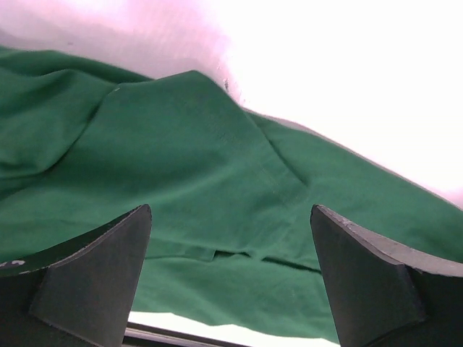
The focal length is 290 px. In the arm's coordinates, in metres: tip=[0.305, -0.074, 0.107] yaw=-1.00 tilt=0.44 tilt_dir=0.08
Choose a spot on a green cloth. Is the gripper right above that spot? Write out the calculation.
Green cloth: pixel (102, 140)
Spot straight below the gripper: (206, 152)
Offset right in the picture: about -0.071 m
Offset up in the picture: about 0.015 m
Picture right, in the arm's axes = (cos(yaw), sin(yaw)) = (cos(-1.00), sin(-1.00)) = (0.540, -0.841)
Picture up, in the arm's axes = (-sin(yaw), cos(yaw)) = (0.841, 0.540)
Move = offset right * picture right + offset up * picture up = -0.071 * (0.540, -0.841) + 0.015 * (0.841, 0.540) = (-0.026, 0.068) m
Goal = tip + move = (0.305, -0.074) + (-0.026, 0.068) = (0.279, -0.006) m
Distance to move = sqrt((-0.026)^2 + 0.068^2) = 0.073 m
Lined up (within 0.02 m)? 0.073 >= 0.02, so no
